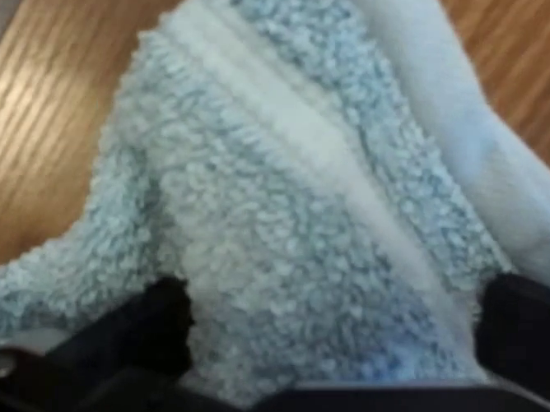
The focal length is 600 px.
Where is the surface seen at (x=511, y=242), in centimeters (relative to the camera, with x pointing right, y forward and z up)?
(5.2, 14.0, -0.8)

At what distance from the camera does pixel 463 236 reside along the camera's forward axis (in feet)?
0.453

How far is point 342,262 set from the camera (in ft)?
0.437

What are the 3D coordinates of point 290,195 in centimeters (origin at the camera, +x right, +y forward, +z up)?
(0.3, 13.3, 0.2)

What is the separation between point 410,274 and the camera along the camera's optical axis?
136mm

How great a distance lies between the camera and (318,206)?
0.436ft

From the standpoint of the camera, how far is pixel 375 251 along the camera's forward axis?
0.134 meters

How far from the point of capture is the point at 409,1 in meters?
0.131

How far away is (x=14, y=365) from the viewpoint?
0.300 ft

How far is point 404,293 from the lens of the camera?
0.136 meters

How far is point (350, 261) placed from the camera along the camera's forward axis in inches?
5.25
